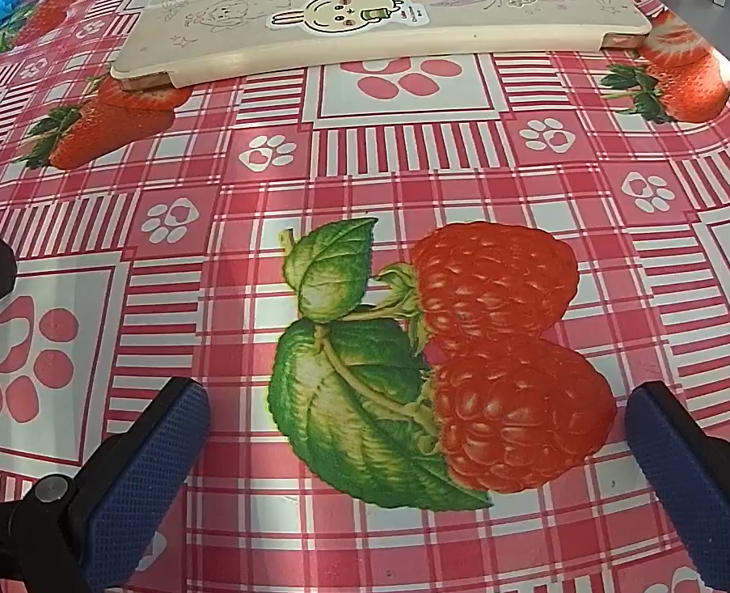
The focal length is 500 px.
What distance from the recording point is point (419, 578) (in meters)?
0.095

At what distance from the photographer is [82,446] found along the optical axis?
11.3 centimetres

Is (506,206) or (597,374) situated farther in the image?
(506,206)

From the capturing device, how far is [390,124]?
164mm

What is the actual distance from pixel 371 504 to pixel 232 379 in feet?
0.148

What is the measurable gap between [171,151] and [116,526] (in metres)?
0.133

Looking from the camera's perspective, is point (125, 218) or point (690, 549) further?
point (125, 218)

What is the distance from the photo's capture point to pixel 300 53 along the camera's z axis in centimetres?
17.8

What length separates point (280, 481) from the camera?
108mm

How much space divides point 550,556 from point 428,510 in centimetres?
2.9

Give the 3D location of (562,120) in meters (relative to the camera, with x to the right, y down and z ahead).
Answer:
(0.070, -0.062, 0.159)

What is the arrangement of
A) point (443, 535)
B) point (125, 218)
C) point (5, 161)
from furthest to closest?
point (5, 161) > point (125, 218) > point (443, 535)

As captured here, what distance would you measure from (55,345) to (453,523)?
0.387 feet

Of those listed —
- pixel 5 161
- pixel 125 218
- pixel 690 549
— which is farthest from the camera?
pixel 5 161

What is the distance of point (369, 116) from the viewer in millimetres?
167

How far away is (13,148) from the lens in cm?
17.7

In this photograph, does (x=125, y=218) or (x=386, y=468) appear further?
(x=125, y=218)

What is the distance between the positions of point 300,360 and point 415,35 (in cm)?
13.3

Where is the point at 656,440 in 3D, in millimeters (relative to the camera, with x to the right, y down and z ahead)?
(58, 31, 87)

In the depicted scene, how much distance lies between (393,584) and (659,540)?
61 millimetres

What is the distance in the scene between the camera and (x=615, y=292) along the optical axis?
0.123 m

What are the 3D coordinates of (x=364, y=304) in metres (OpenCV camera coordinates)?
(0.000, 0.002, 0.128)

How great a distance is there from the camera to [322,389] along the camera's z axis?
4.64 inches
